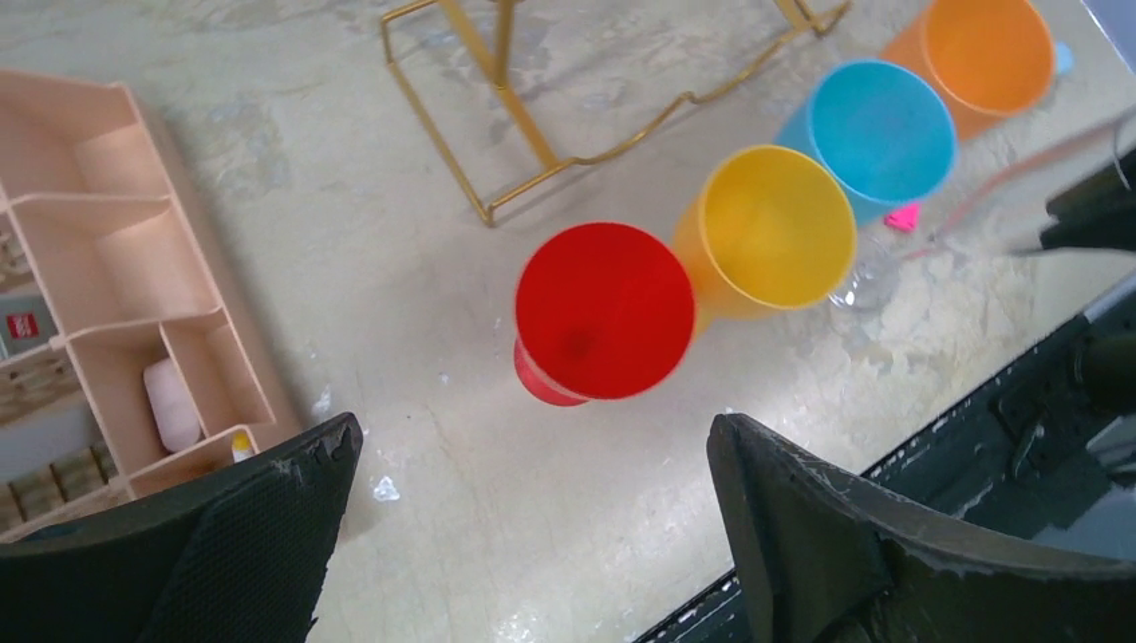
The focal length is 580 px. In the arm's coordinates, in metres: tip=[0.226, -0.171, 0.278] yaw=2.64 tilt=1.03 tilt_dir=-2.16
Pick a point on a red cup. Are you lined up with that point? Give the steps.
Red cup: pixel (604, 294)
Where the gripper would land if lowered vertically: (510, 434)
Gap right in the picture ≈ 0.048 m
Gap up in the picture ≈ 0.077 m
Picture right, in the arm's axes = (cos(yaw), sin(yaw)) = (cos(2.64), sin(2.64)) = (-0.877, 0.481)
Picture up, in the arm's axes = (-sin(yaw), cos(yaw)) = (-0.481, -0.877)
Move = gap right × picture right + gap up × picture up = 0.048 × (-0.877, 0.481) + 0.077 × (-0.481, -0.877) = (-0.079, -0.044) m
Goal = tip + move = (0.226, -0.171) + (-0.079, -0.044) = (0.147, -0.215) m
Length of the move = √((-0.079)² + (-0.044)²) = 0.090 m
Lined up (within 0.02 m)? 0.090 ≥ 0.02, so no
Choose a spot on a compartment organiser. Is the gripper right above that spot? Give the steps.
Compartment organiser: pixel (115, 261)
Where the gripper would land if lowered vertically: (510, 434)
Gap right in the picture ≈ -0.254 m
Gap up in the picture ≈ 0.106 m
Picture right, in the arm's axes = (cos(yaw), sin(yaw)) = (cos(2.64), sin(2.64)) = (-0.877, 0.481)
Picture up, in the arm's axes = (-sin(yaw), cos(yaw)) = (-0.481, -0.877)
Move = gap right × picture right + gap up × picture up = -0.254 × (-0.877, 0.481) + 0.106 × (-0.481, -0.877) = (0.172, -0.215) m
Goal = tip + move = (0.226, -0.171) + (0.172, -0.215) = (0.398, -0.386) m
Length of the move = √(0.172² + (-0.215)²) = 0.275 m
Lined up (within 0.02 m)? 0.275 ≥ 0.02, so no
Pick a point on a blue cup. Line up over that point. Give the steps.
Blue cup: pixel (870, 126)
Where the gripper would land if lowered vertically: (510, 434)
Gap right in the picture ≈ 0.206 m
Gap up in the picture ≈ 0.180 m
Picture right, in the arm's axes = (cos(yaw), sin(yaw)) = (cos(2.64), sin(2.64)) = (-0.877, 0.481)
Picture up, in the arm's axes = (-sin(yaw), cos(yaw)) = (-0.481, -0.877)
Move = gap right × picture right + gap up × picture up = 0.206 × (-0.877, 0.481) + 0.180 × (-0.481, -0.877) = (-0.267, -0.059) m
Goal = tip + move = (0.226, -0.171) + (-0.267, -0.059) = (-0.041, -0.230) m
Length of the move = √((-0.267)² + (-0.059)²) = 0.273 m
Lined up to begin with (within 0.02 m)? 0.273 ≥ 0.02, so no
